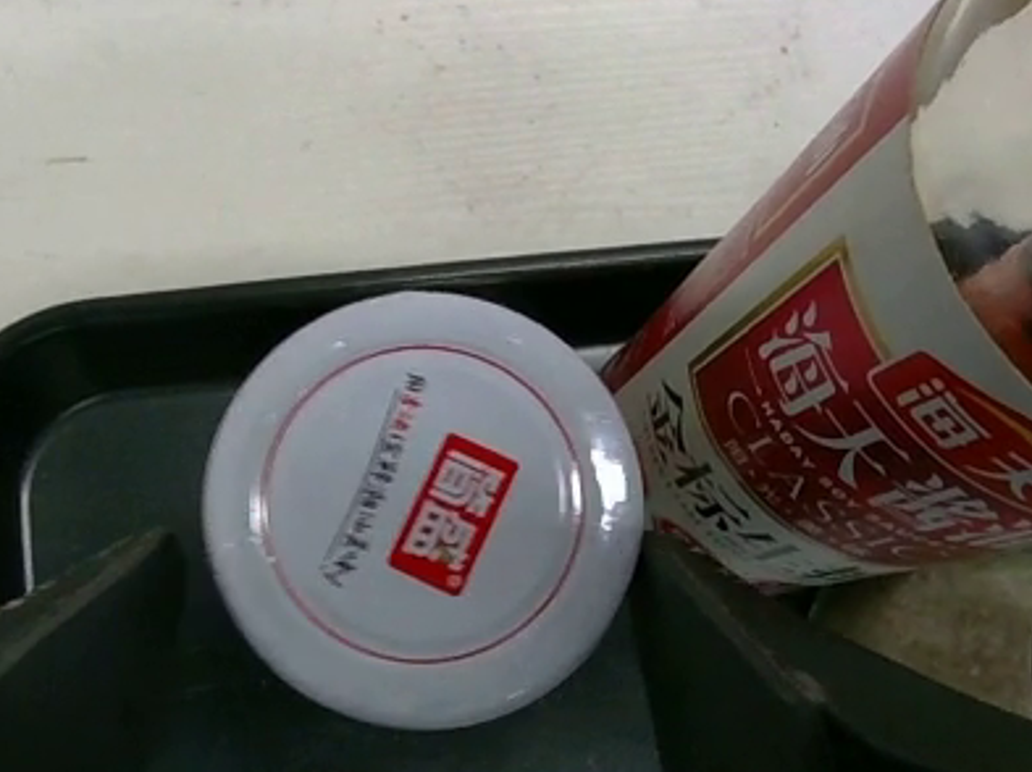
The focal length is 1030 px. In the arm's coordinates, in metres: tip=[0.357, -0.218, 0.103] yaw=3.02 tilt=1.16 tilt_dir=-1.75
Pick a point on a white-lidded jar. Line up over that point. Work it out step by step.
White-lidded jar: pixel (421, 481)
Going straight down, the gripper lands at: (402, 556)
Error right in the picture ≈ 0.002 m
Error up in the picture ≈ 0.008 m
Picture right, in the arm's axes = (cos(yaw), sin(yaw)) = (cos(3.02), sin(3.02)) = (-0.993, 0.121)
Picture up, in the arm's axes = (-sin(yaw), cos(yaw)) = (-0.121, -0.993)
Move = error right · picture right + error up · picture up = 0.002 · (-0.993, 0.121) + 0.008 · (-0.121, -0.993) = (-0.003, -0.008) m
Target = tip + move = (0.357, -0.218) + (-0.003, -0.008) = (0.354, -0.226) m
Length of the move = √((-0.003)² + (-0.008)²) = 0.009 m
Lined up already (within 0.02 m)? 0.009 < 0.02, so yes
